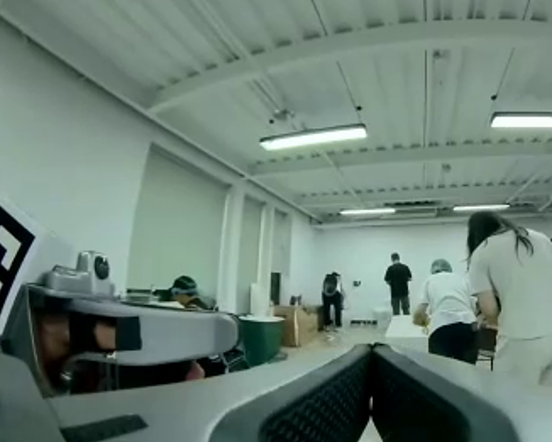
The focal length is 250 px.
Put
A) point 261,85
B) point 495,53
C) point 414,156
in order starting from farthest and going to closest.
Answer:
point 414,156, point 261,85, point 495,53

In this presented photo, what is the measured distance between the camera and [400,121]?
2430 millimetres

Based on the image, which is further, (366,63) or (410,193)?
(410,193)

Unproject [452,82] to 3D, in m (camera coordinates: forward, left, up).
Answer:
(1.674, -1.461, 1.273)

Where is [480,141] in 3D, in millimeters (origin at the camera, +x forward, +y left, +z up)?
(2380, -2477, 1045)

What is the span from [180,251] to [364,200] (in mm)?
3022

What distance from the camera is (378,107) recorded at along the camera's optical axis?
7.534 feet

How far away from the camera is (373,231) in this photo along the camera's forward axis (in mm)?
4582

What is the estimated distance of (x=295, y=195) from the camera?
476.0 cm

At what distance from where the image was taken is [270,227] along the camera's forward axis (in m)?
4.600

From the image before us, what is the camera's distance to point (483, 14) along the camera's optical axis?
1004 millimetres

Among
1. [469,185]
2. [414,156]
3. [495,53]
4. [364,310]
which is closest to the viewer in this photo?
[495,53]

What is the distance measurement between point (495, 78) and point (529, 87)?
1.321 ft

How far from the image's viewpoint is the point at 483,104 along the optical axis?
5.842 ft

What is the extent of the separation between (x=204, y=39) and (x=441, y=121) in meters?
2.429

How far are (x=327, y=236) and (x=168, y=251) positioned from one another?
2.976 metres

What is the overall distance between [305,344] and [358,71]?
4024mm

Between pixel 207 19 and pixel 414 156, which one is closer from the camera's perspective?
pixel 207 19

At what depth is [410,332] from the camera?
2234mm

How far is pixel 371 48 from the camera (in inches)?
56.23

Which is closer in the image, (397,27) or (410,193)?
(397,27)

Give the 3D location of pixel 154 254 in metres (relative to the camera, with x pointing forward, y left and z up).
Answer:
(2.925, 1.356, -0.366)

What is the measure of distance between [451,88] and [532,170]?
8.515 feet
